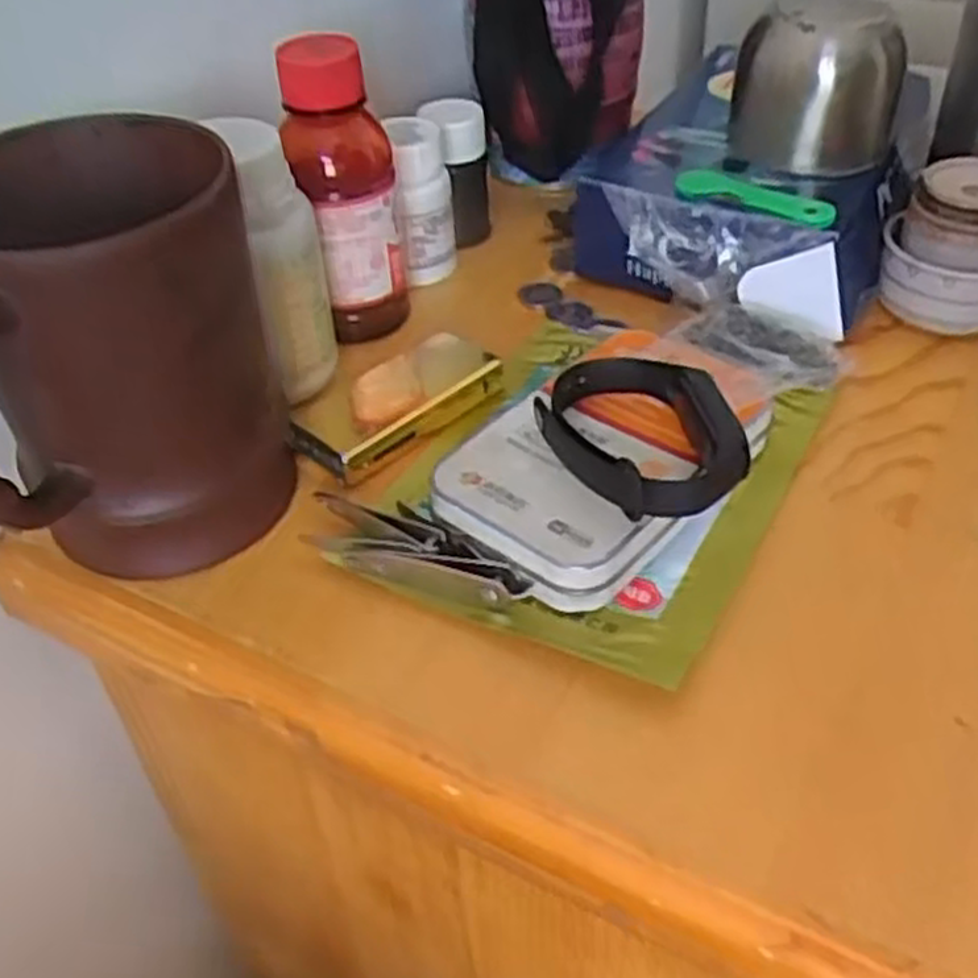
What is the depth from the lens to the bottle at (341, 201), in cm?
37.6
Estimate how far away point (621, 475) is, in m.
0.29
